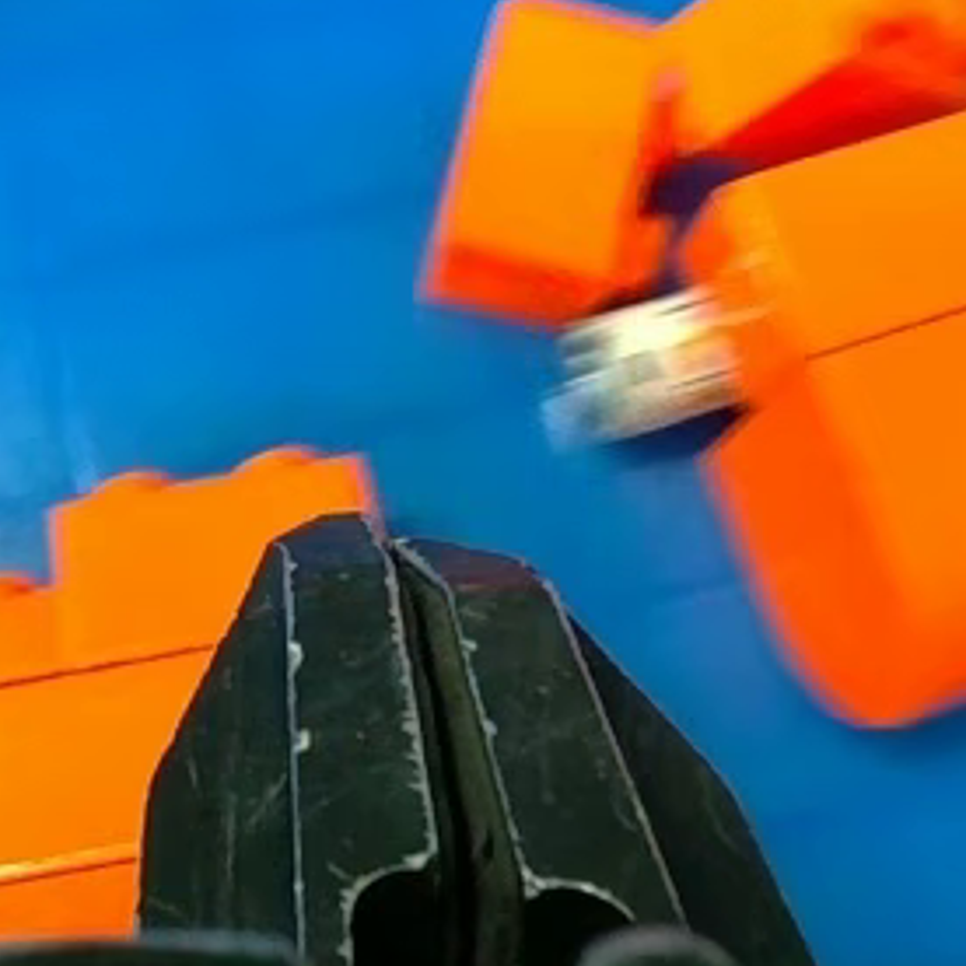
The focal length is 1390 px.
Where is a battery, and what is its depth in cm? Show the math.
Location: (652, 362)
Opposite edges: (615, 309), (653, 436)
Span in pixels = sqrt((653 - 615)^2 + (436 - 309)^2) = 133 px
True span: about 1.3 cm
Depth = focal length * true span / span in pixels = 1390 * 1.3 / 133 = 13.6 cm
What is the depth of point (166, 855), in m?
0.069
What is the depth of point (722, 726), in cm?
14.2
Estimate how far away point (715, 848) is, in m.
0.068
